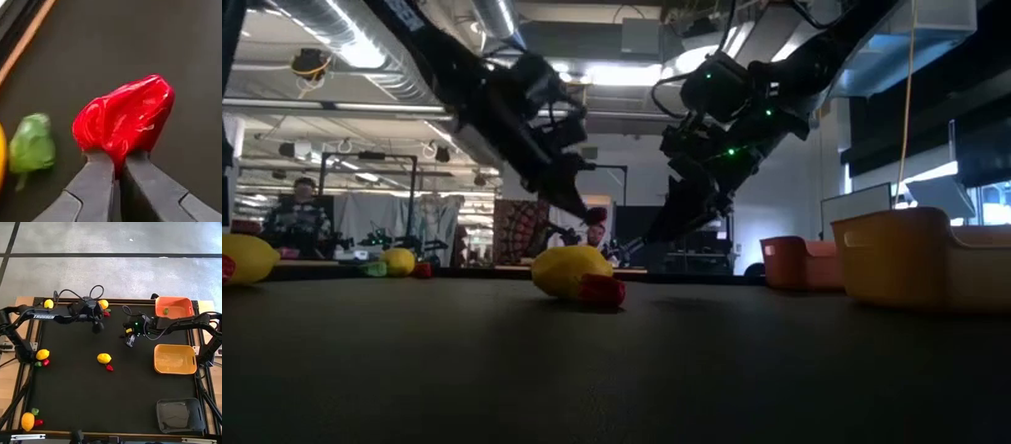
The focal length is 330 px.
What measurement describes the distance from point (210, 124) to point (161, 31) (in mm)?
82

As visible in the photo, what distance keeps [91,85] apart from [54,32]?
0.202 feet

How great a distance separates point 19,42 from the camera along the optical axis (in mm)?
264

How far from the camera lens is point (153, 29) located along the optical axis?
0.254 meters

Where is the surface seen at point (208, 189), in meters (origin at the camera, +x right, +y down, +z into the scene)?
(0.055, 0.045, 0.195)

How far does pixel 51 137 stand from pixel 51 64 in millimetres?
61

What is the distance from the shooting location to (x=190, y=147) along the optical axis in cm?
20.8

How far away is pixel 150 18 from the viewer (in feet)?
0.851

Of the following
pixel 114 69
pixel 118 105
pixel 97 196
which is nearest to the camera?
pixel 97 196

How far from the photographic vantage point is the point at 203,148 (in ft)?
0.678

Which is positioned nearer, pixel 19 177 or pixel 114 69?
pixel 19 177

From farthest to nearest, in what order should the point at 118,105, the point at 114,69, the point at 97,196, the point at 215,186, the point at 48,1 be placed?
1. the point at 48,1
2. the point at 114,69
3. the point at 215,186
4. the point at 118,105
5. the point at 97,196

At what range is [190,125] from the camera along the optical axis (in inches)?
8.44

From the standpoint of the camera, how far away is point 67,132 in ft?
0.729

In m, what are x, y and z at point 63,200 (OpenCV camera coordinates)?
(-0.010, 0.019, 0.070)

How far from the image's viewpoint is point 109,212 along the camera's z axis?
6.8 cm

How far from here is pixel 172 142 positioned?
0.211 meters

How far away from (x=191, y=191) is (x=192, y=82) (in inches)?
2.91

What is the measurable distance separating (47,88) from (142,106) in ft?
0.460

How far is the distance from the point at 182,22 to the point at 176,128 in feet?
0.291

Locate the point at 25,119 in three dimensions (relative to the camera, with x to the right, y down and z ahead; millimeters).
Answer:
(-53, 5, 204)

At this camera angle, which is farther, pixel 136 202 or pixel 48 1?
pixel 48 1

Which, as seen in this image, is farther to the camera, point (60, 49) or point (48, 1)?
point (48, 1)
